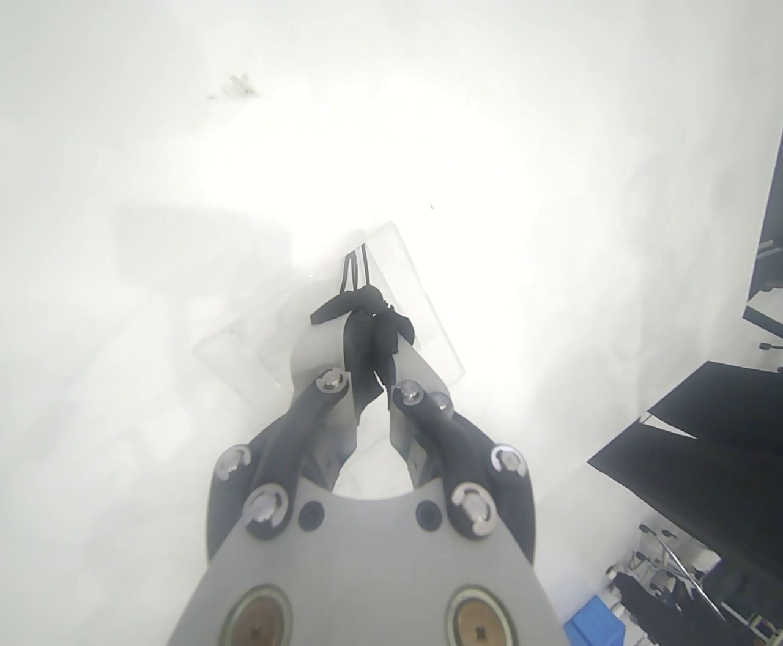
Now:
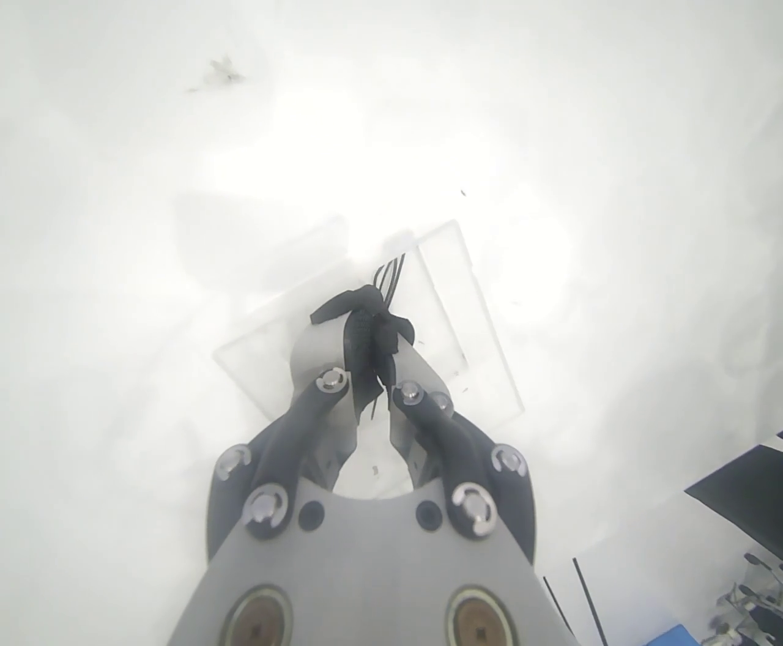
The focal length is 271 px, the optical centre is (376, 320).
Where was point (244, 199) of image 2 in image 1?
[250, 196]
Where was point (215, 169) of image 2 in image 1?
[225, 167]
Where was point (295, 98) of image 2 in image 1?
[301, 116]
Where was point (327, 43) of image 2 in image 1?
[330, 76]
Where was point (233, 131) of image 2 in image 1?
[245, 136]
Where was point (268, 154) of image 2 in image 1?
[274, 159]
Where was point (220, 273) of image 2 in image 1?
[222, 260]
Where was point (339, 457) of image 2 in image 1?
on the gripper
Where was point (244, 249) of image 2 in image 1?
[247, 240]
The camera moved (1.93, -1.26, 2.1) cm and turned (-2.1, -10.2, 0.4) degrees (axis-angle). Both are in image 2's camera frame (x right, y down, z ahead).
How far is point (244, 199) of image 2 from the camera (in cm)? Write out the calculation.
Match in image 1: (250, 196)
Lens distortion: small
With the camera's turn undone = (250, 196) rotated by (2.1, 10.2, -0.4) degrees = (302, 193)
Shift in x = 302 - 244 = 58 px
Pixels from centre = 302 - 376 = -74 px
Depth = (focal length * move right - pixels from centre * move ahead) / shift = (271 * 1.93 - (-74) * 2.1) / 58 = (523.03 - (-155.4)) / 58 = 678.43 / 58 = 11.7 cm
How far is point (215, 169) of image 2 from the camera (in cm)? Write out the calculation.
Match in image 1: (225, 167)
Lens distortion: small
With the camera's turn undone = (225, 167) rotated by (2.1, 10.2, -0.4) degrees = (280, 167)
Shift in x = 280 - 215 = 65 px
Pixels from centre = 280 - 376 = -96 px
Depth = (focal length * move right - pixels from centre * move ahead) / shift = (271 * 1.93 - (-96) * 2.1) / 65 = (523.03 - (-201.6)) / 65 = 724.63 / 65 = 11.1 cm
